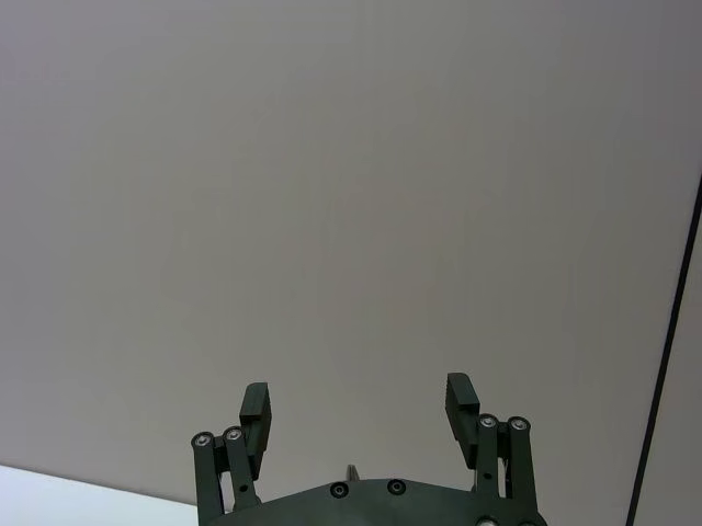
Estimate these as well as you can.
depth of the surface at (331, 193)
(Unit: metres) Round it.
Estimated at 0.28 metres.

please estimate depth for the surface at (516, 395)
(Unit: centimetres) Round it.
It's about 28 centimetres away.

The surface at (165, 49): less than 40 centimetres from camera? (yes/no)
yes

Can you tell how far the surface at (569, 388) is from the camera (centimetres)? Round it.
I'd estimate 27 centimetres.

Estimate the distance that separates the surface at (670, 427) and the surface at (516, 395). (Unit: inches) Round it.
About 4 inches, straight-line.

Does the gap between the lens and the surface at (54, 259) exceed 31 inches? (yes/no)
no

